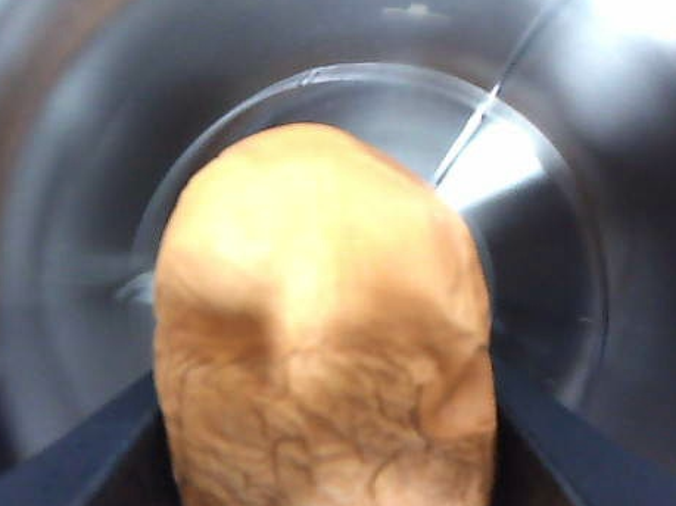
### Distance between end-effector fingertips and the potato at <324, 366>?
0.046 m from the fingertips.

